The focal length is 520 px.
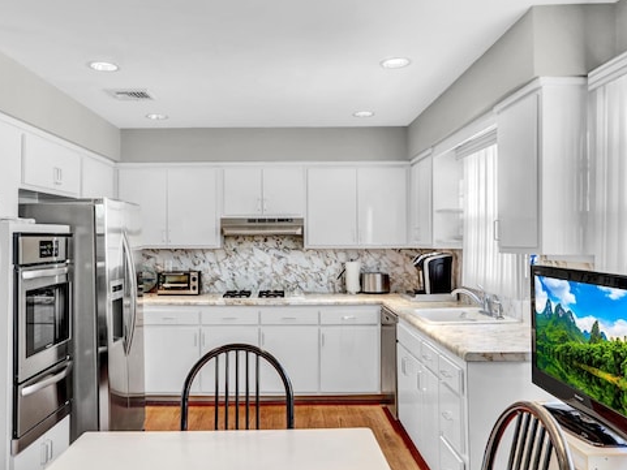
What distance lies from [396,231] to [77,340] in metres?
2.90

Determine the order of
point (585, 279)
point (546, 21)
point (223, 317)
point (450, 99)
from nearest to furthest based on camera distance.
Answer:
point (585, 279) → point (546, 21) → point (450, 99) → point (223, 317)

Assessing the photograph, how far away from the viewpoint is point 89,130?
4.01m

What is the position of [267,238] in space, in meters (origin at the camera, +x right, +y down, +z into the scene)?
(-0.45, 0.04, 5.05)

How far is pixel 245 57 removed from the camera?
2885 millimetres

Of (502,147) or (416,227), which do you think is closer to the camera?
(502,147)

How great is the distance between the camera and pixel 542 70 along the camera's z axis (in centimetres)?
234

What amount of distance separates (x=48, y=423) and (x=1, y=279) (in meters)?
0.86

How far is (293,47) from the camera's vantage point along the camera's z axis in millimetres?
2748

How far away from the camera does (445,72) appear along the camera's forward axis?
3.20 m

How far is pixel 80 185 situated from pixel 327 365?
97.4 inches

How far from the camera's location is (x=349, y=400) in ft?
14.7

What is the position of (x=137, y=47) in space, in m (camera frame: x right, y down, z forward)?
(-0.92, -0.98, 2.70)

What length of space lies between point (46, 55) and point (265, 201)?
7.61 ft

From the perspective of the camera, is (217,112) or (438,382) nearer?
(438,382)

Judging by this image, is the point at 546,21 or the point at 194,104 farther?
the point at 194,104

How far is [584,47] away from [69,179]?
328 centimetres

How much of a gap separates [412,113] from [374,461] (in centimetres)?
332

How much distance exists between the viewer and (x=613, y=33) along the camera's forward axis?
91.8 inches

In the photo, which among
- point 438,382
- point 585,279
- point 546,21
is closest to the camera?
point 585,279

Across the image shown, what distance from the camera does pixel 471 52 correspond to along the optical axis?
2.87 meters

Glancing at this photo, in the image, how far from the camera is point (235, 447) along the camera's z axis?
159cm

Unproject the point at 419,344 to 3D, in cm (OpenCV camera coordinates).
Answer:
(66, 69, 327)
